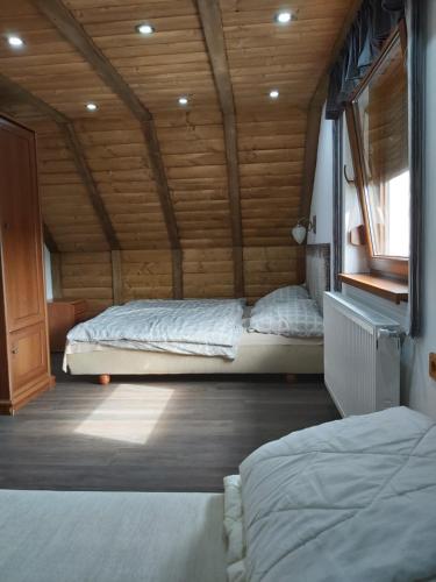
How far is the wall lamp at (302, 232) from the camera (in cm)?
489.3
